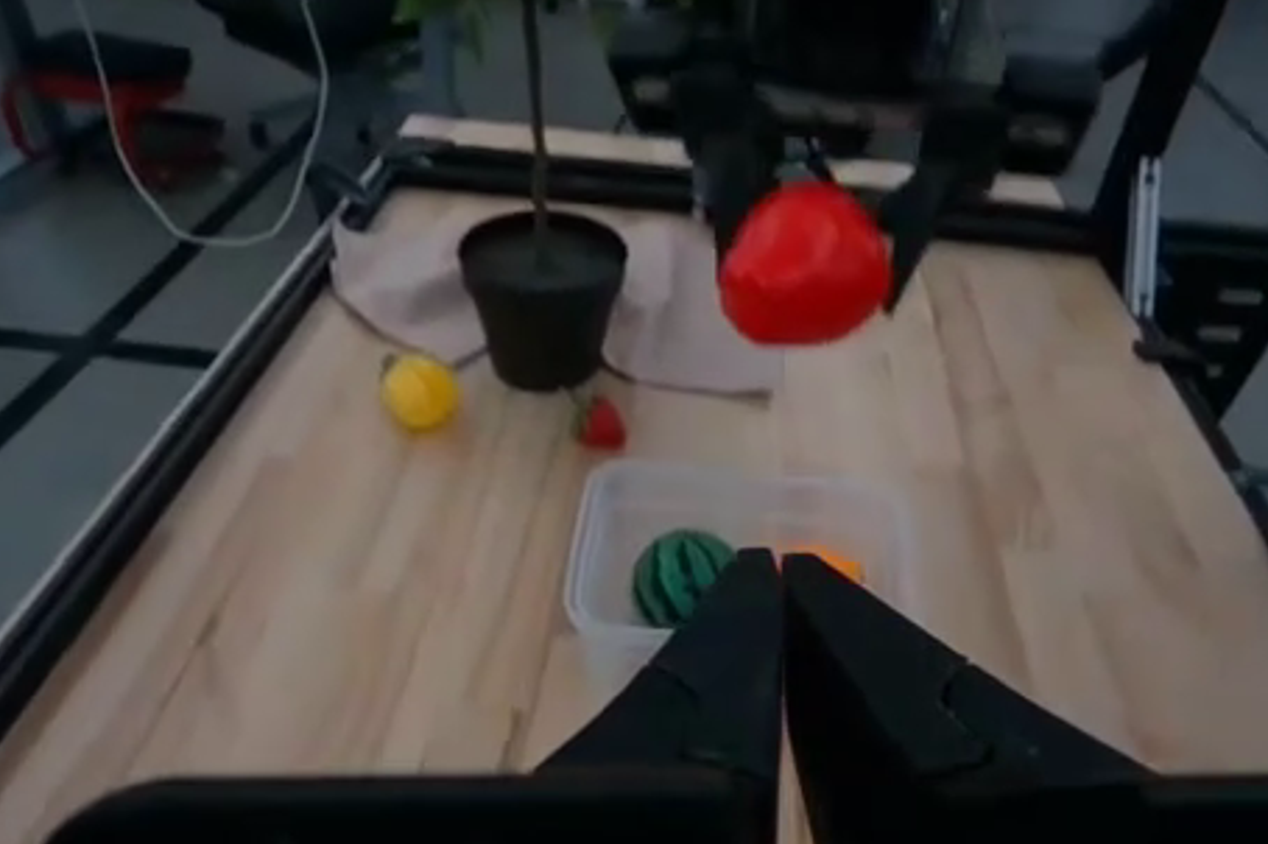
Operator: If the green striped ball near <682, 560> tows the yellow fruit near <417, 378> behind it, which way is the pair heading in the image, left or right?
Robot: right
Operator: Suppose this photo were printed on window glass so it reads correctly from indoors. Seen from outdoors, is the green striped ball near <682, 560> to the right or left of the yellow fruit near <417, 378>?
Robot: left
Operator: A case fits the yellow fruit near <417, 378> snugly. Would there be room to spare if the plant pot near <540, 283> were put in it instead?
Robot: no
